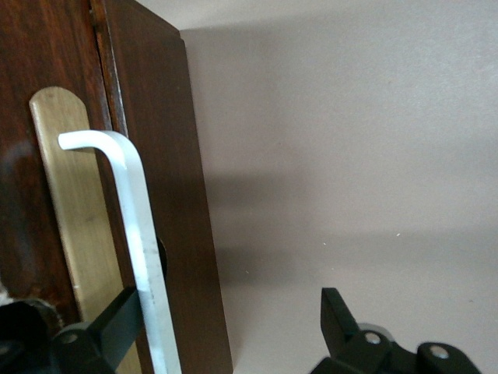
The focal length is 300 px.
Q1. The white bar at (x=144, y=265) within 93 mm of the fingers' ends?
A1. yes

